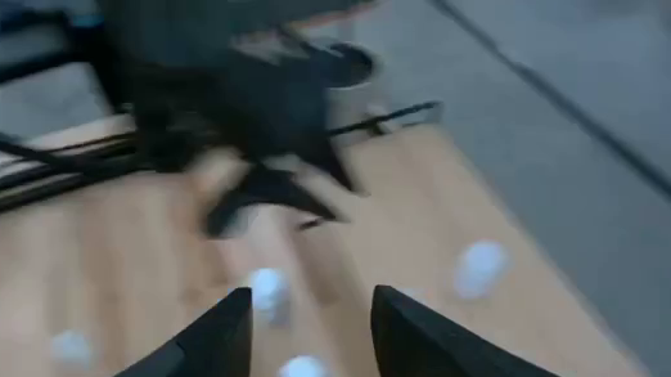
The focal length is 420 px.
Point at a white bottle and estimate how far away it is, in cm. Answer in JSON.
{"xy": [483, 259], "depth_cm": 38.4}
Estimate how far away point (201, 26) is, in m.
0.21
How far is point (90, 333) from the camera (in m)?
0.60
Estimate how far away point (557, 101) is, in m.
2.09
